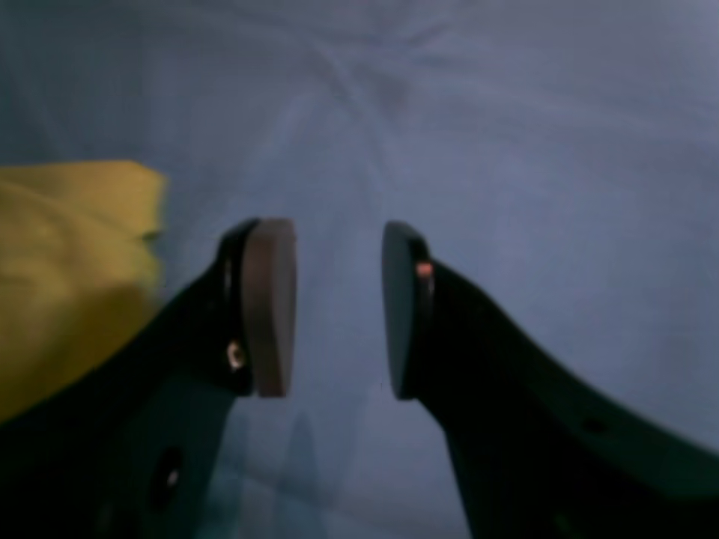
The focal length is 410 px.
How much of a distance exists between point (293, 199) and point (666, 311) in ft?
0.638

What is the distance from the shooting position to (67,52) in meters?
0.237

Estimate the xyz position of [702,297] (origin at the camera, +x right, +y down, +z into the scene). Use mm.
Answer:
(169, 14, 211)

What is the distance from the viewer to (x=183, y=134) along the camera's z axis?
0.225 m

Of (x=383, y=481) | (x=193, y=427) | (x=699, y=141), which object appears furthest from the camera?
(x=699, y=141)

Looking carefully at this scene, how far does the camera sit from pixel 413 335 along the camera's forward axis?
8.5cm

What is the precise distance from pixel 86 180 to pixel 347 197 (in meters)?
0.125

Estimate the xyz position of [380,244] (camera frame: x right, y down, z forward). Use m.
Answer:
(0.010, -0.013, 0.213)

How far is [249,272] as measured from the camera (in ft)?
0.280

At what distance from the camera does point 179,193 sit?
21.7 centimetres

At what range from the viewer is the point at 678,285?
212mm

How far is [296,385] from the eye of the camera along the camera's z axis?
7.70 inches

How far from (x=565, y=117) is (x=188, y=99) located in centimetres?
21.2

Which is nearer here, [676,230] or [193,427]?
[193,427]

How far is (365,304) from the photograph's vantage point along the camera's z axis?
206mm

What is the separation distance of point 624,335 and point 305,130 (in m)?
0.193

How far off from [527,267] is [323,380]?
0.116 m

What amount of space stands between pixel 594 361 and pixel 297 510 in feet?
0.510

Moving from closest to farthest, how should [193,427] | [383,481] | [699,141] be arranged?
[193,427] → [383,481] → [699,141]

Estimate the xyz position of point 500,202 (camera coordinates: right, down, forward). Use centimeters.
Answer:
(7.3, -3.5, 22.0)

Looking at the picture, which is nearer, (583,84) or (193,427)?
(193,427)

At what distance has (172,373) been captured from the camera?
6.4 cm

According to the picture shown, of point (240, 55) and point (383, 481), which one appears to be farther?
point (240, 55)
